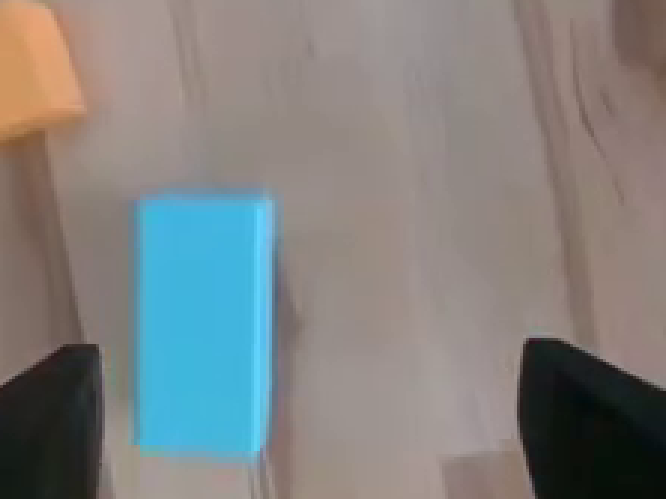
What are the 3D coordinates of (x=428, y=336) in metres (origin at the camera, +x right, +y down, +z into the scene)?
(0.024, 0.022, 0.253)

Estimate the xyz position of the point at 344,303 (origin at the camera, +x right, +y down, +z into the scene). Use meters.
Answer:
(0.002, 0.014, 0.253)

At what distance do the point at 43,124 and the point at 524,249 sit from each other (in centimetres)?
12.5

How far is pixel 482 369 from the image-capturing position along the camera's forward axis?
253 mm

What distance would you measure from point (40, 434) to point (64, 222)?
181 mm

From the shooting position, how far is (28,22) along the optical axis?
0.23 m

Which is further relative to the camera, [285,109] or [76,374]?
[285,109]

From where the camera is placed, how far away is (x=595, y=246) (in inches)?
9.82

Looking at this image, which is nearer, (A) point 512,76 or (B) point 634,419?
(B) point 634,419

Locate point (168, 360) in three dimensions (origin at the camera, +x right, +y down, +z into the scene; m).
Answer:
(-0.039, 0.026, 0.225)

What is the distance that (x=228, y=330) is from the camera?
0.737 ft

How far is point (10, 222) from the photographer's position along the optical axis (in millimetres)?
253

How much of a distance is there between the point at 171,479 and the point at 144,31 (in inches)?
4.69

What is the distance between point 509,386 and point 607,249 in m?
0.04

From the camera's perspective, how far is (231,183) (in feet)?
0.82

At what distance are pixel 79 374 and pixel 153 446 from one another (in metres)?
0.14

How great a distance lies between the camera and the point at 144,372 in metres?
0.23

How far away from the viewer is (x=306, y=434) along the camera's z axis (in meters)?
0.26

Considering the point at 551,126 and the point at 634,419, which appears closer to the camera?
the point at 634,419

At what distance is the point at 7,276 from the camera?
10.03 inches
